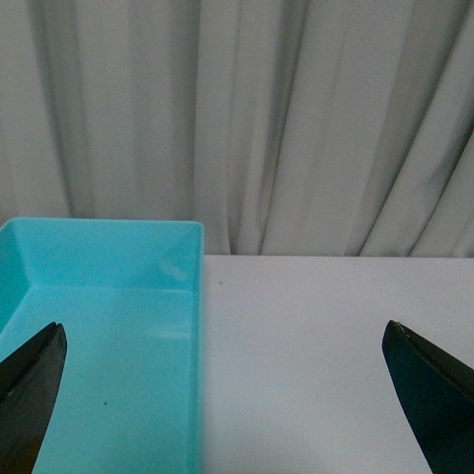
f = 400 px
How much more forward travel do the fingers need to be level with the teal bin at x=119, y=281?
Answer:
35.4 centimeters
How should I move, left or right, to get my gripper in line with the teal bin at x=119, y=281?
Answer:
left
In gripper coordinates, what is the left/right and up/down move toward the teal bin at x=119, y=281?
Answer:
left by 9.2 centimeters, down by 24.0 centimeters
